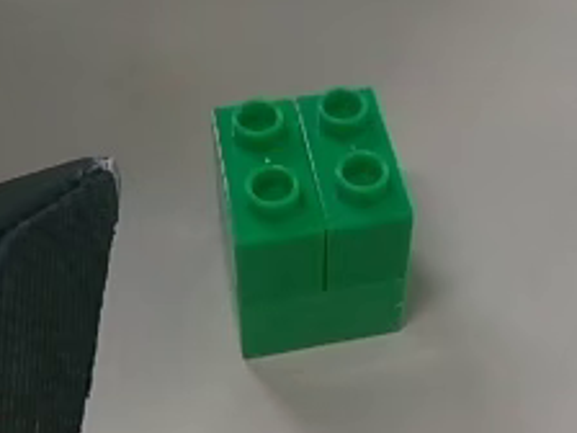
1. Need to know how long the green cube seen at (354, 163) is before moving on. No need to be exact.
4 centimetres
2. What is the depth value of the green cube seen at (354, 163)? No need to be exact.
18 centimetres
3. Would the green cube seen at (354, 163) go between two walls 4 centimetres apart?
yes
